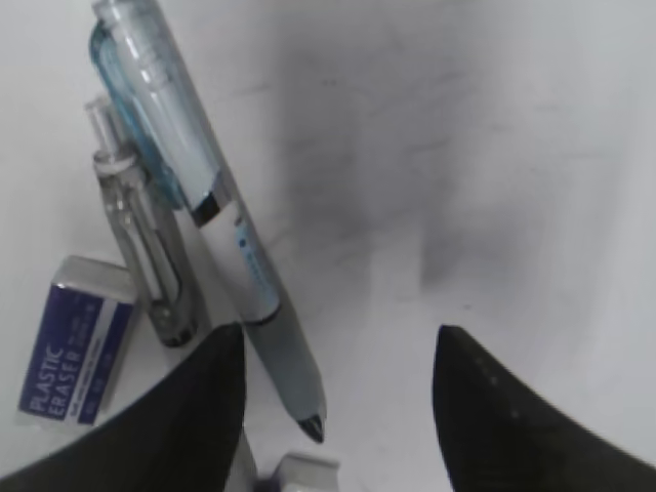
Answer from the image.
* **gripper approach offset of the blue pen near <209, 219>:** 2 centimeters.
* **the blue pen near <209, 219> offset from gripper (L/R):** 3 centimeters left.
* **Wrist camera up/down from the tool axis toward the blue pen near <209, 219>:** Up.
* **the eraser near <76, 353> approach-axis distance ahead of gripper:** 2 centimeters.
* **L/R of the eraser near <76, 353> w.r.t. gripper:** Left.
